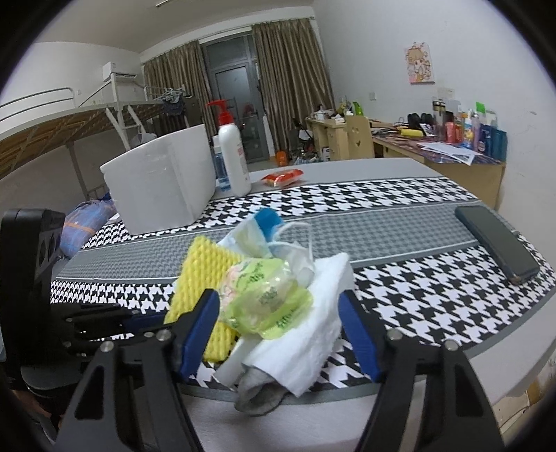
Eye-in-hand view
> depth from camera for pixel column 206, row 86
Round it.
295 centimeters
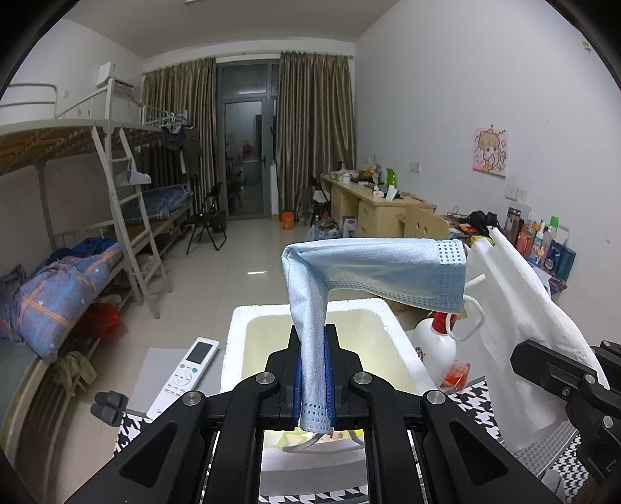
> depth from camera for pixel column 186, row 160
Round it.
263 centimeters
